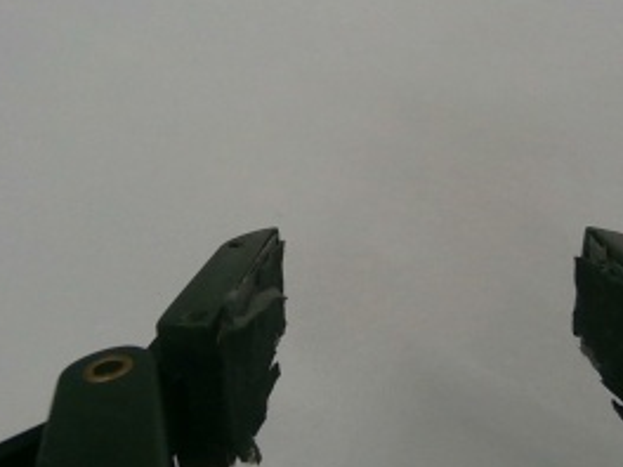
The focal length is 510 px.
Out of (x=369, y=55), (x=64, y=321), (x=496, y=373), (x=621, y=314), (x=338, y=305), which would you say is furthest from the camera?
(x=369, y=55)

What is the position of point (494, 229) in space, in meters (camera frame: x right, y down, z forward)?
(0.064, -0.001, 0.173)

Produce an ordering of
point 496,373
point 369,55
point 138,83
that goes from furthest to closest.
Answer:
1. point 138,83
2. point 369,55
3. point 496,373

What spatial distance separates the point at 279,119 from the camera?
219 mm

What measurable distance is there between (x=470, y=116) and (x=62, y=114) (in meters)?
0.182

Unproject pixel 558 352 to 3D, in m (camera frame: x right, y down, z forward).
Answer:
(0.077, 0.037, 0.150)

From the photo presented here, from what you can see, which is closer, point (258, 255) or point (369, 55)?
point (258, 255)

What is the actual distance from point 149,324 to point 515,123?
15.4cm

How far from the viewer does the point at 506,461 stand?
14.0 cm

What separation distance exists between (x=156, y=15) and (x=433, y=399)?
230 millimetres

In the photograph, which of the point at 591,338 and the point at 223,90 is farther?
the point at 223,90

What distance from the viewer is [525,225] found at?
0.563 ft

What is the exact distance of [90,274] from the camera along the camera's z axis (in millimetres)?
203

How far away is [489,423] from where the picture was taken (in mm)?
145

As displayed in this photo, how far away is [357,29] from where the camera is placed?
9.25 inches

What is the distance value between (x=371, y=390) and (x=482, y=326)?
0.041m

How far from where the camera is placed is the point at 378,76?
0.219 meters

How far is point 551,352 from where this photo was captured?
150 millimetres

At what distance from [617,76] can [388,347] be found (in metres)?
0.144

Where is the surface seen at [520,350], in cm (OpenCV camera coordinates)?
(6.5, 3.7, 15.3)

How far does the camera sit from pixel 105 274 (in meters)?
0.201

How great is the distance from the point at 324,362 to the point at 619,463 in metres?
0.091

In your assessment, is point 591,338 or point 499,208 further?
point 499,208
